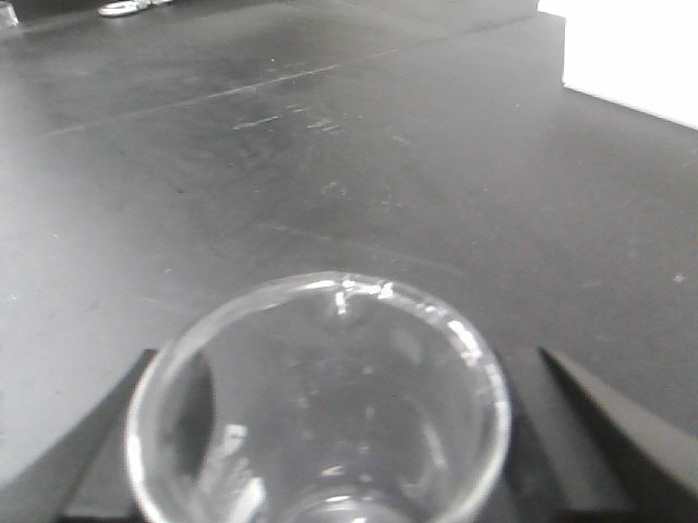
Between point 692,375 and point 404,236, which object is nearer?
point 692,375

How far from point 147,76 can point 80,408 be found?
0.35 m

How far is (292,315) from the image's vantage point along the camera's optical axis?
11.8 centimetres

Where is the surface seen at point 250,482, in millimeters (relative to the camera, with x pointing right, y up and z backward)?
(-21, -51, -116)

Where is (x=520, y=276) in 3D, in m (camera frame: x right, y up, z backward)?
(0.068, -0.013, -0.213)

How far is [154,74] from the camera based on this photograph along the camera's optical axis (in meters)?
0.46

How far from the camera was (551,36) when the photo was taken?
479 mm

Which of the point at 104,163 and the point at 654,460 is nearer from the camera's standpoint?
the point at 654,460

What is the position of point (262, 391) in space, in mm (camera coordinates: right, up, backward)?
(-19, -32, -118)

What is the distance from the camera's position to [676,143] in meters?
0.30

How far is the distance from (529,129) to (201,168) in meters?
0.20

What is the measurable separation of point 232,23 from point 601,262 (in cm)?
50.4

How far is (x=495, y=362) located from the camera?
10.0 centimetres

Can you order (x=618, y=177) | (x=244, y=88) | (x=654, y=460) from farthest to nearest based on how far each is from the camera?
(x=244, y=88) > (x=618, y=177) > (x=654, y=460)

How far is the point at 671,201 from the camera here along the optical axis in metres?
0.25

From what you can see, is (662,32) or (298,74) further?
(298,74)

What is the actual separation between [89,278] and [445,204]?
16.3cm

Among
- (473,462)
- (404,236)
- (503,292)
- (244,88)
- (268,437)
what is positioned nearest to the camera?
(473,462)

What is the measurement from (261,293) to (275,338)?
0.060ft

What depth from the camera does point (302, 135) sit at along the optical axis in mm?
337

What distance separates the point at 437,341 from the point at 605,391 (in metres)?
0.04

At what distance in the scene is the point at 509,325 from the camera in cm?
19.1

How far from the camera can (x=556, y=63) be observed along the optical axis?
0.42m
